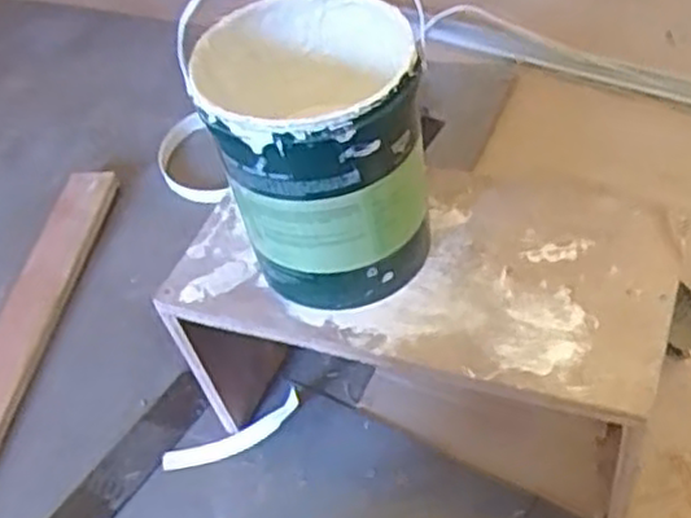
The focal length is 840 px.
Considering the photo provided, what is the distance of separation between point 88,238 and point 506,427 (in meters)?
0.61

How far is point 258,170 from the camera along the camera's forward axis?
0.62 meters

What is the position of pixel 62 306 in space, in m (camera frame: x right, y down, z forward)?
(-0.352, 0.062, 1.091)

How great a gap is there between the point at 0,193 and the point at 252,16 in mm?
662

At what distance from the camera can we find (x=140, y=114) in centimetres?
130.9

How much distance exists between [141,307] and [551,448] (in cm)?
53.3

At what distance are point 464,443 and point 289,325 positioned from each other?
30.8 cm

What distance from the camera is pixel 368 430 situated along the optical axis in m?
0.91

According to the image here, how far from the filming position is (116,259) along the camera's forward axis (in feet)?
3.71

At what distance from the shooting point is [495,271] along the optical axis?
0.74 meters

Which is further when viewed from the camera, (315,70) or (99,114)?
(99,114)

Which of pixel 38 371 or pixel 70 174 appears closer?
pixel 38 371

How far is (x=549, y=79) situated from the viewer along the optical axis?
1227mm

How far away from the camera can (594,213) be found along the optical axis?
0.79 m

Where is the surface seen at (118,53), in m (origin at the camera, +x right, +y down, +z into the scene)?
(-0.362, -0.330, 1.415)

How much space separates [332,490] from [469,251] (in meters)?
0.30

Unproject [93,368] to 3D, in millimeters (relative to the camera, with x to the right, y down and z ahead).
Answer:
(-296, 132, 1026)

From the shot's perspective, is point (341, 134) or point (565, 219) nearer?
point (341, 134)

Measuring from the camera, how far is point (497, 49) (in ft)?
4.09

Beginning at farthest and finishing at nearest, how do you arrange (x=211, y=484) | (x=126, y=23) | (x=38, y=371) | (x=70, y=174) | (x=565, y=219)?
(x=126, y=23), (x=70, y=174), (x=38, y=371), (x=211, y=484), (x=565, y=219)

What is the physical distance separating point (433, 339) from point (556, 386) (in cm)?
11.0

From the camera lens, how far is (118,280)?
1107mm

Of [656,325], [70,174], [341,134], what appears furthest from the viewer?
[70,174]
